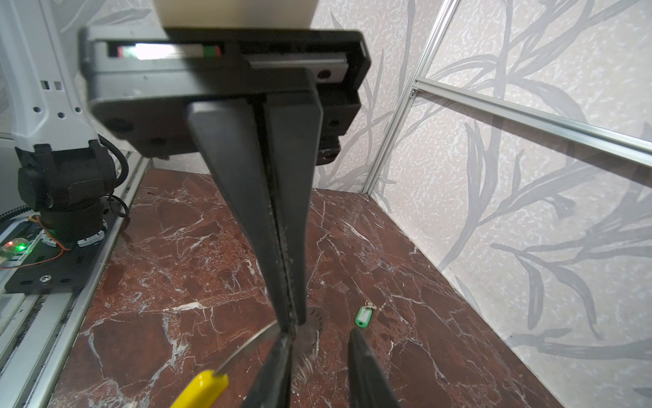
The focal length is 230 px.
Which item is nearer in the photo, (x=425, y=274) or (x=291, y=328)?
(x=291, y=328)

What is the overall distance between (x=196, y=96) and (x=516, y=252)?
2.191ft

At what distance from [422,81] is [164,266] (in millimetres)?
816

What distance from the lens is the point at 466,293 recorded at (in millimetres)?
610

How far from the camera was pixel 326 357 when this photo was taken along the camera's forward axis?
1.128 feet

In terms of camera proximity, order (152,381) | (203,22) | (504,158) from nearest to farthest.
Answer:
(203,22) → (152,381) → (504,158)

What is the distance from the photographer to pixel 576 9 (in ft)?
1.586

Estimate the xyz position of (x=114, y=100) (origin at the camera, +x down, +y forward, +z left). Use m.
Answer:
(-0.028, 0.066, 0.062)

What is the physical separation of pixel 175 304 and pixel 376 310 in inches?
13.48

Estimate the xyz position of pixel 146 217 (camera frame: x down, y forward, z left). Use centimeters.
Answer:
(2.5, 43.7, 34.6)

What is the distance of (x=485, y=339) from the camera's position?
491mm

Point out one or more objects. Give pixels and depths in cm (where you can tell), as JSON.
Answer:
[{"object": "small circuit board", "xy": [9, 252]}, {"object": "key", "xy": [363, 316], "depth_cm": 42.0}]

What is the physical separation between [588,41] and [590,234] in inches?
13.47

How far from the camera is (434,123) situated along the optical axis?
2.407 ft

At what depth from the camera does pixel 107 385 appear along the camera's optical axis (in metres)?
0.237

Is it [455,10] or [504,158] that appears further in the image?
[455,10]

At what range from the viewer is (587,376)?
0.430 metres

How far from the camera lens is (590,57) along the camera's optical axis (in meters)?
0.463
